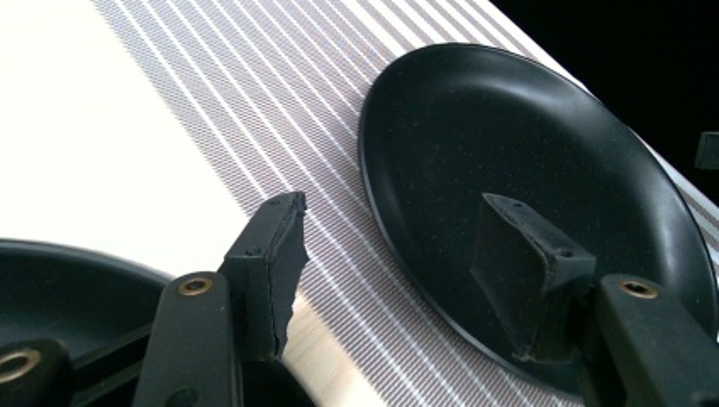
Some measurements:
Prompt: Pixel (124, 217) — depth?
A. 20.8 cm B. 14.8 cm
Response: B. 14.8 cm

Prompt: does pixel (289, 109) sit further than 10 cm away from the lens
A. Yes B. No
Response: A. Yes

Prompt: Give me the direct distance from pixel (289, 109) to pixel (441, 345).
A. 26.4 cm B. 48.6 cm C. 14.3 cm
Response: C. 14.3 cm

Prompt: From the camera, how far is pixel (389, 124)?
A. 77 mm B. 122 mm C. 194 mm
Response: C. 194 mm

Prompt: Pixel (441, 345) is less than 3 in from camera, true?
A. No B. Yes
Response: A. No

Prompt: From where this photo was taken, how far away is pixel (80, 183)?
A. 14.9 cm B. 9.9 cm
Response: A. 14.9 cm

